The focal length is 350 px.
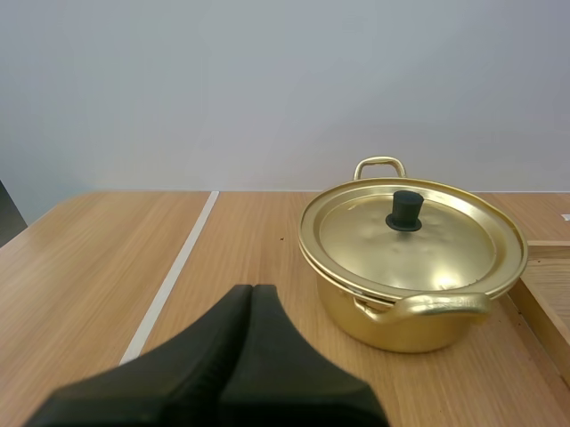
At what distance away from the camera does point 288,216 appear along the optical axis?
43.7 centimetres

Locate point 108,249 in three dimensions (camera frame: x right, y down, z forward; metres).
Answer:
(-0.204, 0.041, 0.383)

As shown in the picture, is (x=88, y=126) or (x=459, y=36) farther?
(x=88, y=126)

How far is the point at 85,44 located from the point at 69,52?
0.025 meters

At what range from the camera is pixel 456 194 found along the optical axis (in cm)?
31.4

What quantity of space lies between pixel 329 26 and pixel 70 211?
0.403 meters

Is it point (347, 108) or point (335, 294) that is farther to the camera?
point (347, 108)

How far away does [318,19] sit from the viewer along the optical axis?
1.225ft

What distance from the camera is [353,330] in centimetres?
26.2

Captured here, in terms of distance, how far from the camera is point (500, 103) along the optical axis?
0.410 metres

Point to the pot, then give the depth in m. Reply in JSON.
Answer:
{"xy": [405, 311], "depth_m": 0.200}

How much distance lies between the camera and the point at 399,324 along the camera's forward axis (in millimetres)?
231

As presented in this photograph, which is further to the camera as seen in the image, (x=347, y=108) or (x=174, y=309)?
(x=347, y=108)

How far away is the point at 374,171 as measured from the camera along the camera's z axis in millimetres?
472

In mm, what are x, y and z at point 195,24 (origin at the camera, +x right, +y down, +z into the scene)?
(-107, -211, 384)

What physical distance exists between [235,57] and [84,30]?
0.580 ft

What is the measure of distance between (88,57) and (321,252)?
1.236 ft

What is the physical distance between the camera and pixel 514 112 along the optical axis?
1.363ft
